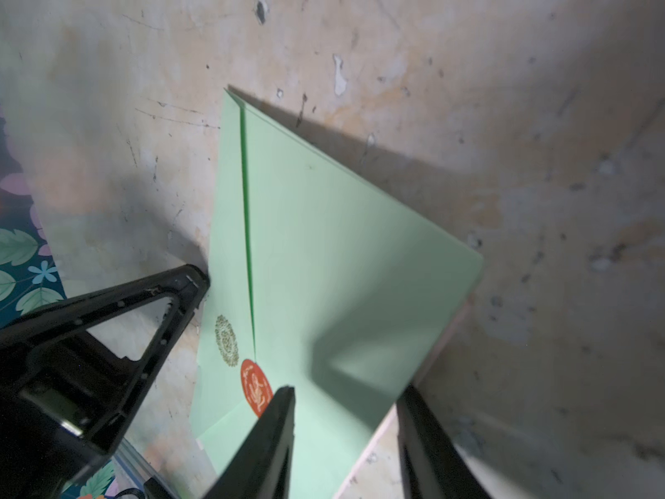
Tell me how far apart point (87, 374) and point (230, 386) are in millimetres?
65

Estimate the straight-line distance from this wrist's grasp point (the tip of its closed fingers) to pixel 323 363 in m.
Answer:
0.01

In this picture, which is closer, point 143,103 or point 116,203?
point 143,103

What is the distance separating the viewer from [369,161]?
0.08 meters

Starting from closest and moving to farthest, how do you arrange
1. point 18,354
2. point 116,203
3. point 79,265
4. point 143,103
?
point 18,354
point 143,103
point 116,203
point 79,265

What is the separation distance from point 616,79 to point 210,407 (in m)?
0.23

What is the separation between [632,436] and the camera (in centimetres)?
6.2

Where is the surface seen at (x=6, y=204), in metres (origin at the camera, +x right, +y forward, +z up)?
(-0.464, 0.406, 0.060)

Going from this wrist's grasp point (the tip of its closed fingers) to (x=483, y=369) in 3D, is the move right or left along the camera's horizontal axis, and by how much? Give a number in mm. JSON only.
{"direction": "right", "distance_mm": 40}

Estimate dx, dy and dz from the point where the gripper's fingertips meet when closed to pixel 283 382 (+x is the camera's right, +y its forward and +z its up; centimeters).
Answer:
(-2.4, 3.1, -0.7)

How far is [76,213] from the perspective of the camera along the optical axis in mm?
274

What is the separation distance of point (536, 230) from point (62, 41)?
0.978 feet

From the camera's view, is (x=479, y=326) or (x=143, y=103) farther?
(x=143, y=103)

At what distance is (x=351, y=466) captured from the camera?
0.370ft

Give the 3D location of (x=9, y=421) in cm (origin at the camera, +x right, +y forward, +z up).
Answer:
(-11.4, 10.2, -5.6)

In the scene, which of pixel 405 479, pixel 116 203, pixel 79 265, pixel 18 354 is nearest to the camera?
pixel 405 479

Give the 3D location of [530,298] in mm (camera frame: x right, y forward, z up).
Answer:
(48, 67, -11)

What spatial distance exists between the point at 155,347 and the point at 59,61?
0.22 meters

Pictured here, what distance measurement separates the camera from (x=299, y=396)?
12.2 cm

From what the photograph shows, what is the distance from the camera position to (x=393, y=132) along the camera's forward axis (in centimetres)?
7.6

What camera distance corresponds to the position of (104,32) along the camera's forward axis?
157mm

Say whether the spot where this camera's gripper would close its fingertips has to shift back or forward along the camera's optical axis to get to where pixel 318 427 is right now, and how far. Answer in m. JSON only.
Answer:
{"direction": "forward", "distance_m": 0.023}

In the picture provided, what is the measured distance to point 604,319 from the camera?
60mm

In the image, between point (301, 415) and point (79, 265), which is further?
point (79, 265)

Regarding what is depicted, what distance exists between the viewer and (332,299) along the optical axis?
98 millimetres

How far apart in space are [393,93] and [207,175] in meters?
0.09

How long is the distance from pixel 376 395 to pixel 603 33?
0.10m
